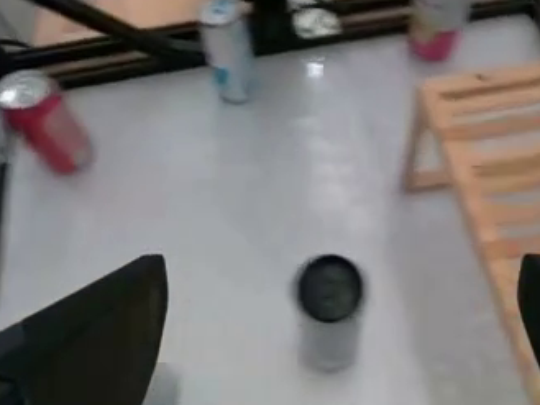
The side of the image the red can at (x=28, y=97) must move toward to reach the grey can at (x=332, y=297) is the right.
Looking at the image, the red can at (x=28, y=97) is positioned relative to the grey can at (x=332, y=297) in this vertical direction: up.
